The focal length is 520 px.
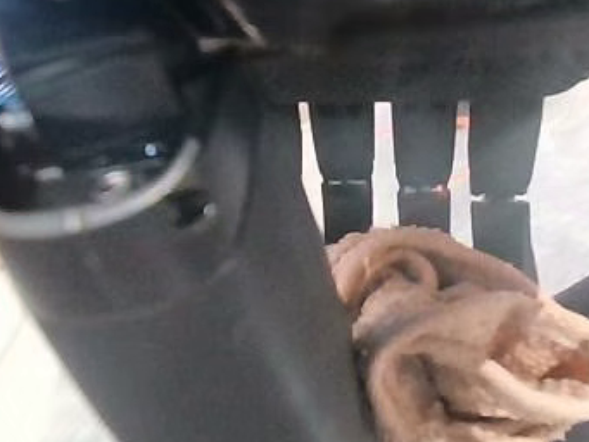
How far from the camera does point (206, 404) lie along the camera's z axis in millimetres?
69

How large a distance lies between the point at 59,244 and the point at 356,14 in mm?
38

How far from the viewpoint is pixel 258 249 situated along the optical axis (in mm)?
63

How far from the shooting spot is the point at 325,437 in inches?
2.98

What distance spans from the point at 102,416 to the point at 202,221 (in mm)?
33

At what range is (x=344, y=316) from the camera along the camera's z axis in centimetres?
8.2

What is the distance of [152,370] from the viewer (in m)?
0.065

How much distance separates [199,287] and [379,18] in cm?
3.5

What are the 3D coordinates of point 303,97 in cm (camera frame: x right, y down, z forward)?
(0.2, -1.6, 7.0)

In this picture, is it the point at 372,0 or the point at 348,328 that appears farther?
the point at 348,328

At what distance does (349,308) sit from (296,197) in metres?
0.029

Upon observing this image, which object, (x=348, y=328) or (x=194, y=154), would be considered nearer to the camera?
(x=194, y=154)

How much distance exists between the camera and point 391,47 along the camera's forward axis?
0.195 feet

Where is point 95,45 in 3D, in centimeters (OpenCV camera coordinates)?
(-1.9, -1.8, 5.7)

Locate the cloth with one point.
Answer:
(479, 385)

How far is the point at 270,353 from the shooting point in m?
0.067

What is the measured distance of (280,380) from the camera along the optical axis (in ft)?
0.227

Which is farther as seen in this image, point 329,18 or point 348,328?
point 348,328
